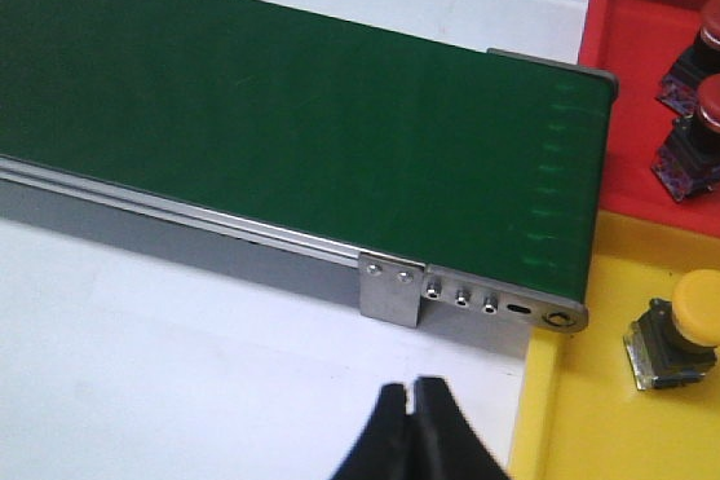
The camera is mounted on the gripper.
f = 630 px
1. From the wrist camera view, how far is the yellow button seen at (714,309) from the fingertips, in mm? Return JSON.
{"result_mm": 217}
